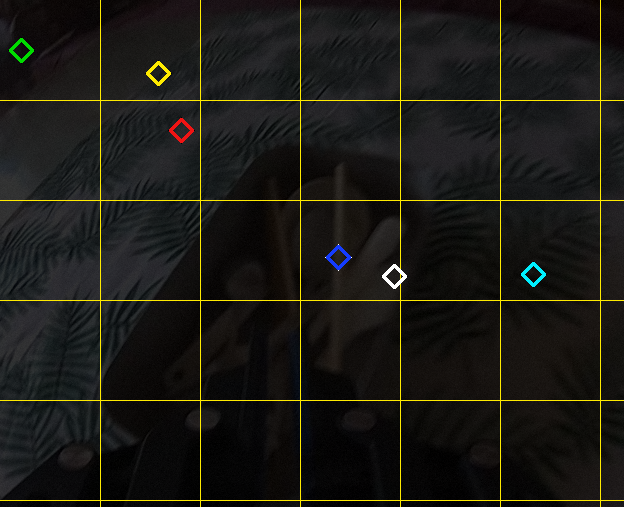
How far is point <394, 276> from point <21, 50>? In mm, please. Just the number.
1781

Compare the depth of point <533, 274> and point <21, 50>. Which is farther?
point <21, 50>

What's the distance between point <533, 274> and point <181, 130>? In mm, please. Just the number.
367

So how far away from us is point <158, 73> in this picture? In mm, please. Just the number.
538

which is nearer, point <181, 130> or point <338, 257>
point <338, 257>

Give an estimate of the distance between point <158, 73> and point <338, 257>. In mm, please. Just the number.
471

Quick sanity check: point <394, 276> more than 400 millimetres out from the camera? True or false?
false

